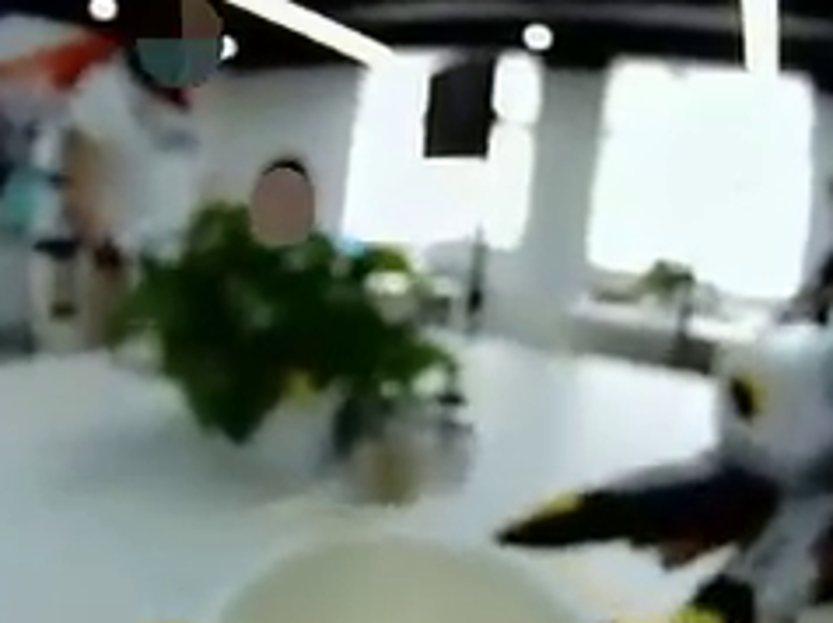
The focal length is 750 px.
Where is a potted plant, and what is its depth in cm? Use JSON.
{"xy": [260, 330], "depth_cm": 74.7}
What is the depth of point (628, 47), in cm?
524.6
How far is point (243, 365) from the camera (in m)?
0.778
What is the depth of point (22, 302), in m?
2.587
